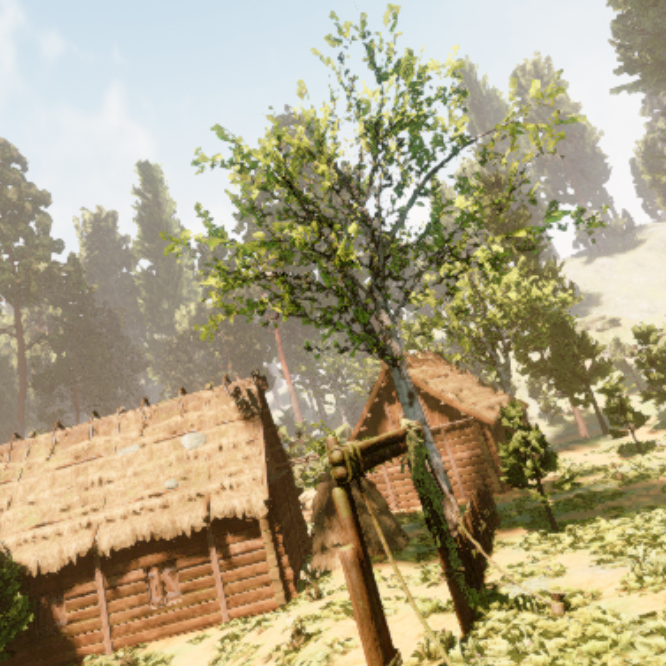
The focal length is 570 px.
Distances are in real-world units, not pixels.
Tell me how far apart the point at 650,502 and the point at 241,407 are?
48.7 ft

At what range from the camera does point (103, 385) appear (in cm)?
7379

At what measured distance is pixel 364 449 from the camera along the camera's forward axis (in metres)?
9.21

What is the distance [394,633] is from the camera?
12.7m

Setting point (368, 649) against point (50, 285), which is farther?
point (50, 285)

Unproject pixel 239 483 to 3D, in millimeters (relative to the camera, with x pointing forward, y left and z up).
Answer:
(20429, 3404, -5084)

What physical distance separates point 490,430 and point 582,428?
70.3ft

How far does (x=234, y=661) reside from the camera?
14.9m

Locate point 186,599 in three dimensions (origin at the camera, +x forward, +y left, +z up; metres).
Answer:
(19.88, 5.03, -8.70)

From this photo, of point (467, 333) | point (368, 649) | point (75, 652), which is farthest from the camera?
point (467, 333)

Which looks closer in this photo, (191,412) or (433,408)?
(191,412)

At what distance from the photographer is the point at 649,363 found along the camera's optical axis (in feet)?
119

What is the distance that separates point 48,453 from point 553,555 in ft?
63.5

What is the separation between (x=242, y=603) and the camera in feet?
65.1

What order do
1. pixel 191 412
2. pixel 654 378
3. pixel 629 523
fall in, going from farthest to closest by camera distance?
pixel 654 378
pixel 191 412
pixel 629 523

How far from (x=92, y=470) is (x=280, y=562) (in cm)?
823

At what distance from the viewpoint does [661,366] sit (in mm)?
36499

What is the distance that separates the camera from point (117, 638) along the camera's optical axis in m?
19.8

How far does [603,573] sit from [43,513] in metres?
18.4

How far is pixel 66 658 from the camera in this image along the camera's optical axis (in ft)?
64.5

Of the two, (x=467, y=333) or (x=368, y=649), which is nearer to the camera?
(x=368, y=649)

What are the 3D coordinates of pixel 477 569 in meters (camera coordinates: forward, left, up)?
(13.97, -3.13, -5.17)

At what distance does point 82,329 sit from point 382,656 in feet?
245
